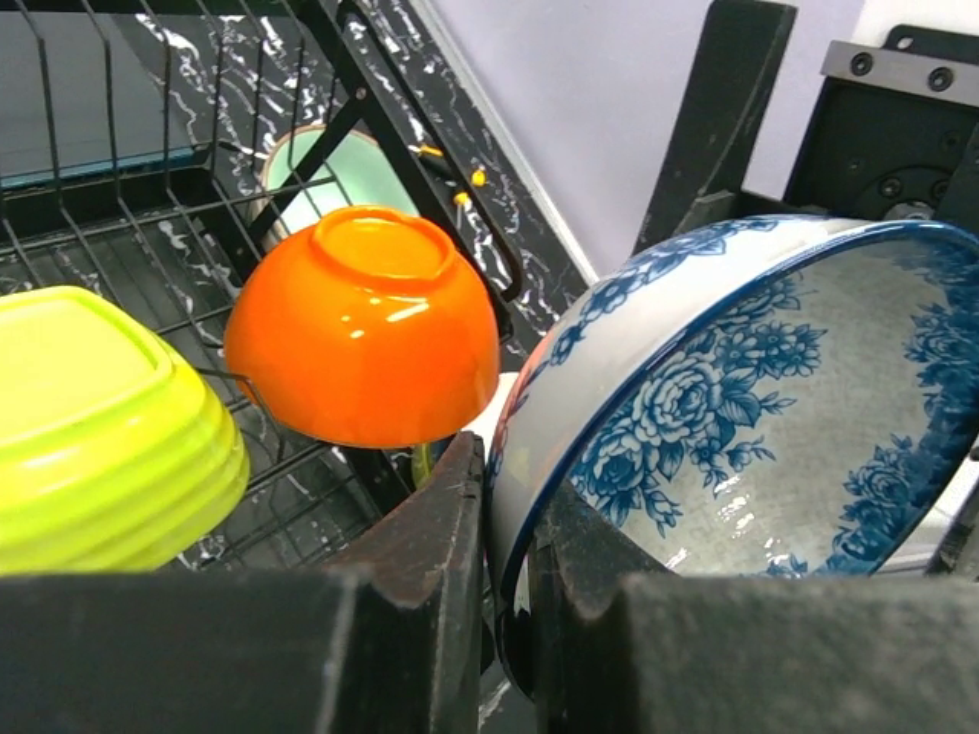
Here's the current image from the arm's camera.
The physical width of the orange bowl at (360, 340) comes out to 10.5cm.
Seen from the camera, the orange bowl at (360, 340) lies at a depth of 23.8cm.
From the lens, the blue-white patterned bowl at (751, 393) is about 15.4cm away.
